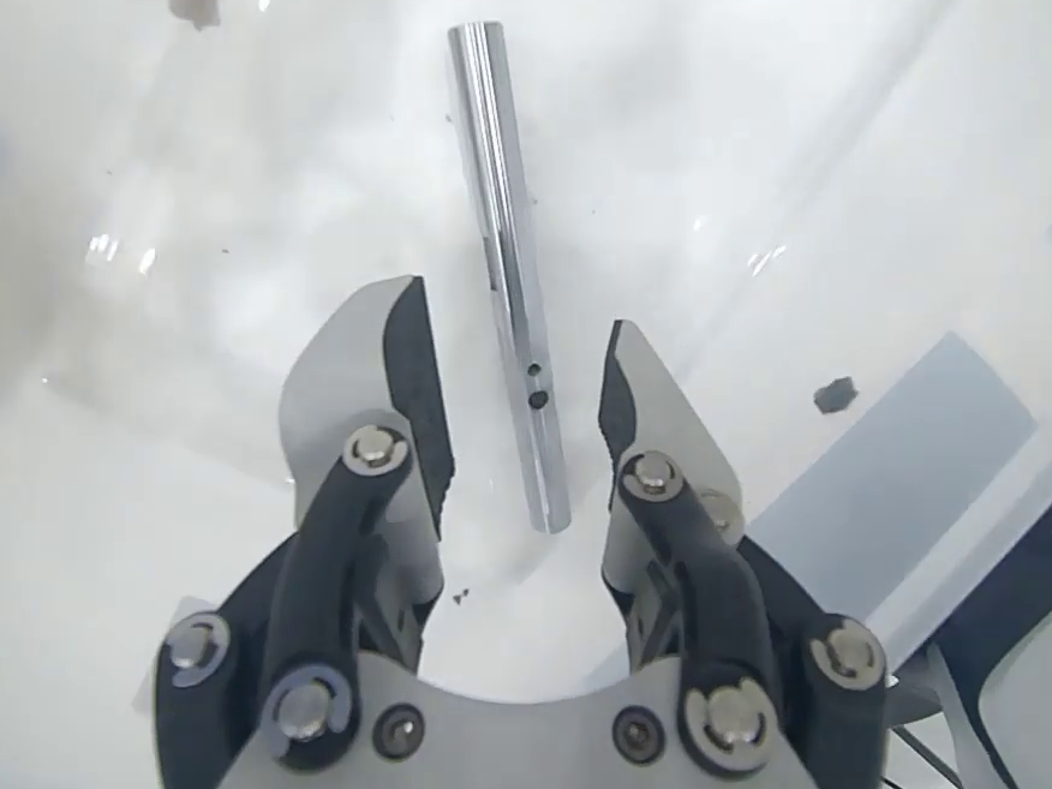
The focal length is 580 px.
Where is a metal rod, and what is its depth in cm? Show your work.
Location: (506, 261)
Opposite edges: (471, 23), (553, 532)
Span in pixels = √((553 − 471)² + (532 − 23)²) = 516 px
Actual span ≈ 16.7 cm
Depth = focal length × actual span / span in pixels = 580 × 16.7 / 516 = 18.8 cm
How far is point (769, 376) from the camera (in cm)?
20.3
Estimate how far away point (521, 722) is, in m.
0.059
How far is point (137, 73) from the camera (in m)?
0.145
